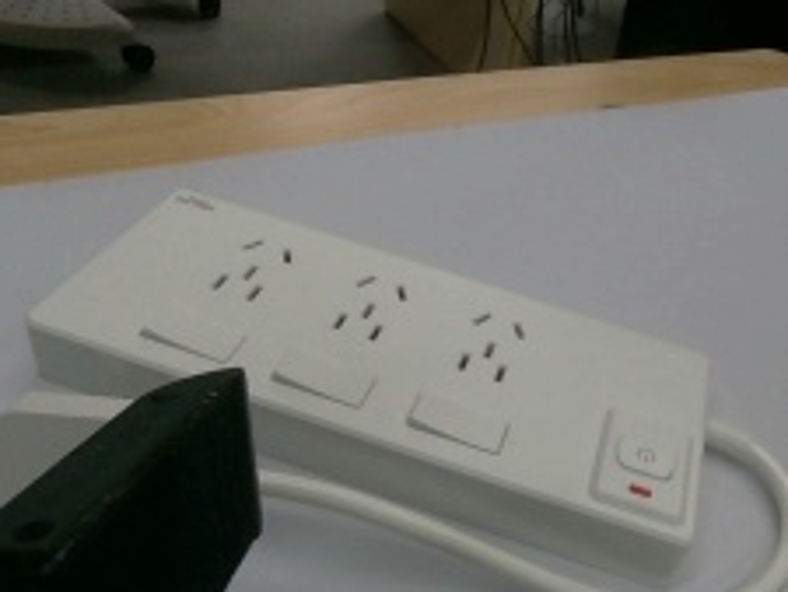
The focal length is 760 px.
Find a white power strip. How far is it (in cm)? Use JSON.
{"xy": [460, 397], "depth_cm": 24.0}
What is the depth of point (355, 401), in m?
0.23
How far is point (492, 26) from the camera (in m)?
1.62
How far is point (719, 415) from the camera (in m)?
0.29
